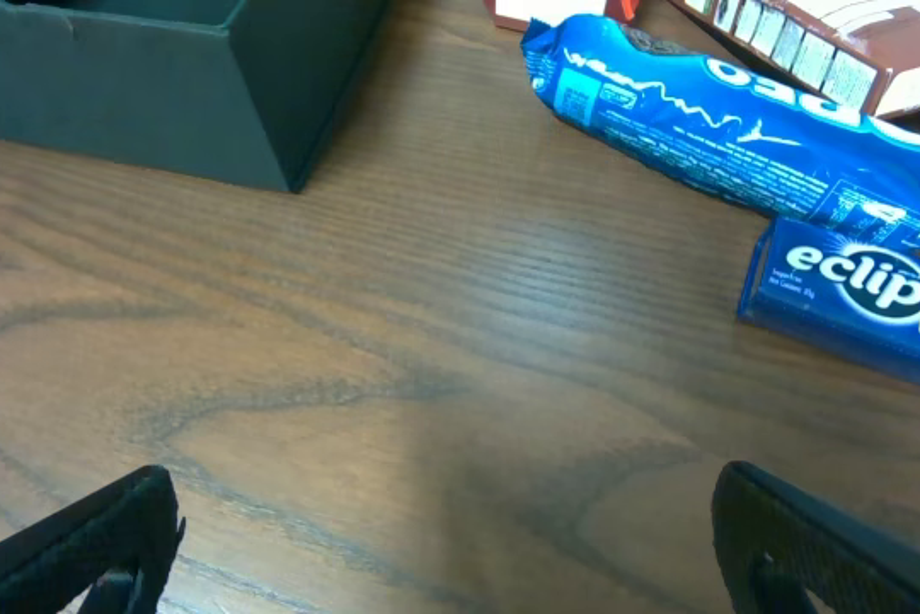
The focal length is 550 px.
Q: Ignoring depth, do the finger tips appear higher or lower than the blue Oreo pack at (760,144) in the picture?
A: Lower
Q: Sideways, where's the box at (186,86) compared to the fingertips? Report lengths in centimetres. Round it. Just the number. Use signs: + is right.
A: -9
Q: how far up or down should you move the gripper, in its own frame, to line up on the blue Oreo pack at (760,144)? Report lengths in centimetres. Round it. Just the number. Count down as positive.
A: -4
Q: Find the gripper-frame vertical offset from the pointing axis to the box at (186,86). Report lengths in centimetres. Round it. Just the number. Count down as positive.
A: -6
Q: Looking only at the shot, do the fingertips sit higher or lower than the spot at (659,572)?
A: Higher
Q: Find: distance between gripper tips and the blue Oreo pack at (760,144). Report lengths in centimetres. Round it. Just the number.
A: 18
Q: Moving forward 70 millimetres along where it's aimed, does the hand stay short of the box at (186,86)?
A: Yep
